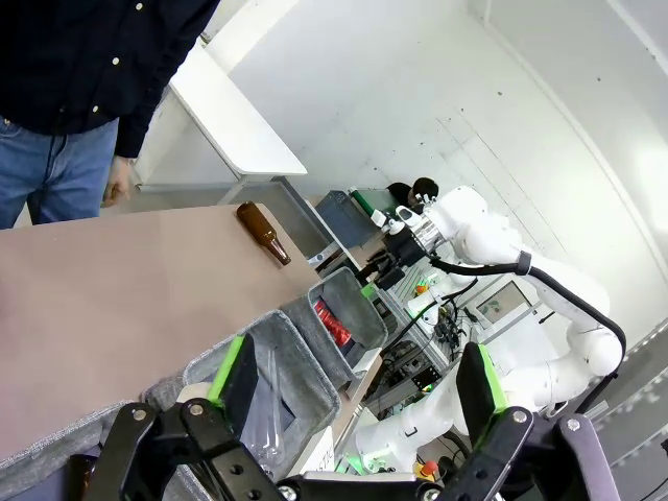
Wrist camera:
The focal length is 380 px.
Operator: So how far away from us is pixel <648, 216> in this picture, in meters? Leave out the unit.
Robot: 2.548
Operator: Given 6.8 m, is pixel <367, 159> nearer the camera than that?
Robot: yes
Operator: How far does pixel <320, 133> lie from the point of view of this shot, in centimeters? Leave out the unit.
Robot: 338.4
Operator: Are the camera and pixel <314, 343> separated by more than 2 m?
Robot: no
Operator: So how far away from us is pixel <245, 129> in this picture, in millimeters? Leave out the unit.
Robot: 1443
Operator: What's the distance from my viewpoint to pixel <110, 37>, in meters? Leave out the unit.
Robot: 0.433
